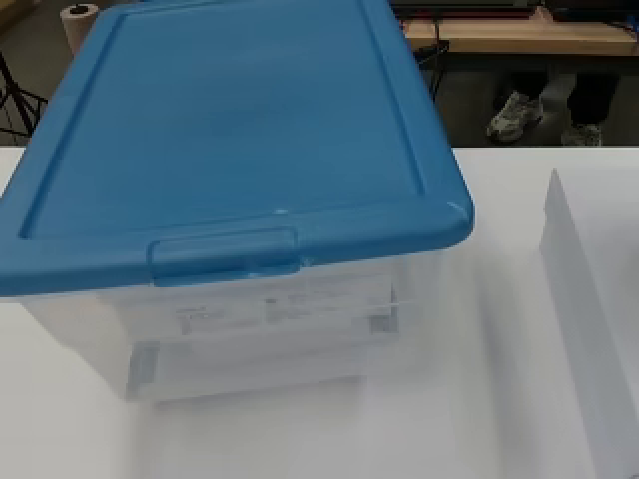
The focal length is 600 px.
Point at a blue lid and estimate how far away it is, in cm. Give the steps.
Position in the image: (234, 138)
Endpoints: (27, 153), (439, 124)
Apparent size = √((439 − 27)² + (153 − 124)²) = 413 px
Physical size ≈ 28.9 cm
Distance = focal length × physical size / apparent size = 600 × 28.9 / 413 = 42.0 cm
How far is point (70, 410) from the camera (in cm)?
48.8
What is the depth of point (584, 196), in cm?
52.8
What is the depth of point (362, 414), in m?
0.485
